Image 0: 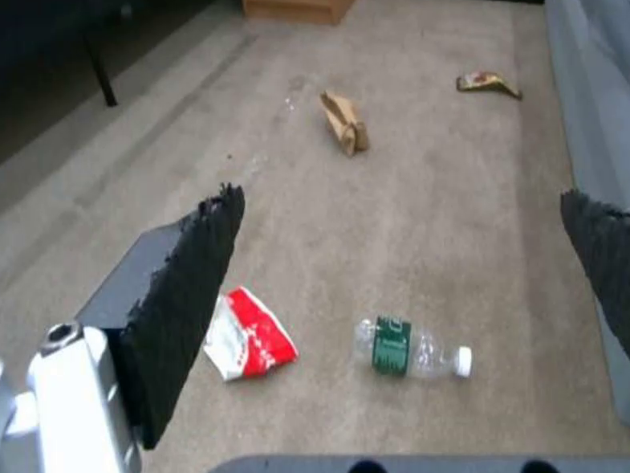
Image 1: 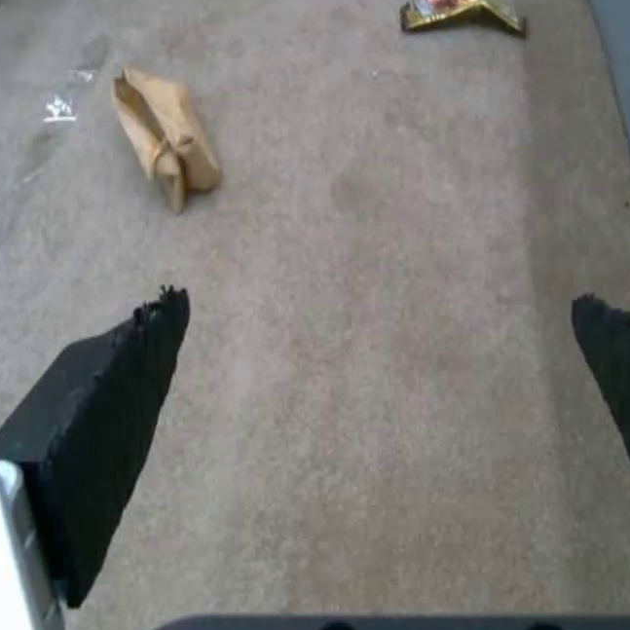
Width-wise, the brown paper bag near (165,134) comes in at 9.0 cm.
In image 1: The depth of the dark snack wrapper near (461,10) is 72.8 cm.
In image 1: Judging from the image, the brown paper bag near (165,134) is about 16.1 cm long.
